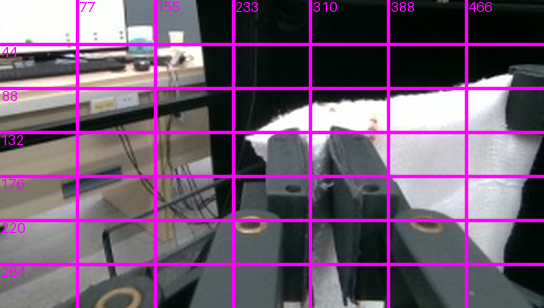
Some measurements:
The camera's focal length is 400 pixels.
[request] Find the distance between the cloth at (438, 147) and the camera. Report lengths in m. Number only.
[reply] 0.15
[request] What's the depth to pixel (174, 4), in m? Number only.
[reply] 4.79
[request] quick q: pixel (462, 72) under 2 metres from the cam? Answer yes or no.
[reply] Yes
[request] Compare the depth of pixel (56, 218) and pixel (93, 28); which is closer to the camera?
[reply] pixel (93, 28)
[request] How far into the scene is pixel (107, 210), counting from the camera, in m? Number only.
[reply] 1.95
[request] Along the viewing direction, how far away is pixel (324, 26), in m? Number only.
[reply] 1.29
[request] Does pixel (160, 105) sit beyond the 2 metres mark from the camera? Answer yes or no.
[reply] No
